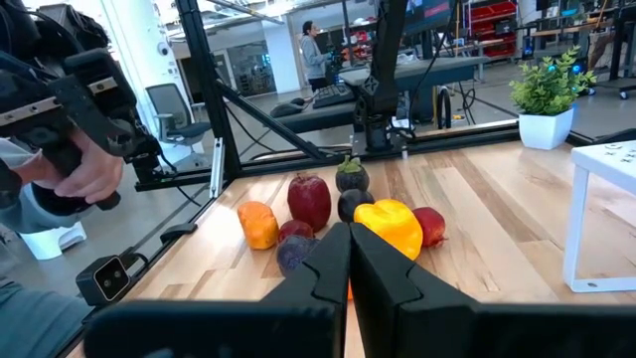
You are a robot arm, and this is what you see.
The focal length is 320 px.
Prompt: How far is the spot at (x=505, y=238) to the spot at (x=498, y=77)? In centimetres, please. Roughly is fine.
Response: 525

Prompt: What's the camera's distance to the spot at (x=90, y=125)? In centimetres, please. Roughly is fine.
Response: 26

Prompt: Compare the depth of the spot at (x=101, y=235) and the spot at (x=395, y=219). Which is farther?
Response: spot at (x=101, y=235)

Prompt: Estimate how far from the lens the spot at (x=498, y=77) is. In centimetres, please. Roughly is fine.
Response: 476

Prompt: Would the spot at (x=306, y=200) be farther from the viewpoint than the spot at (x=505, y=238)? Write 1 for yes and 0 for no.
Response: 1

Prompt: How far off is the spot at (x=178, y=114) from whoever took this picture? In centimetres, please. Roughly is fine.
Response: 330

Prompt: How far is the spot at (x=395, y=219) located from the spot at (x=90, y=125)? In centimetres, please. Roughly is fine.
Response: 29

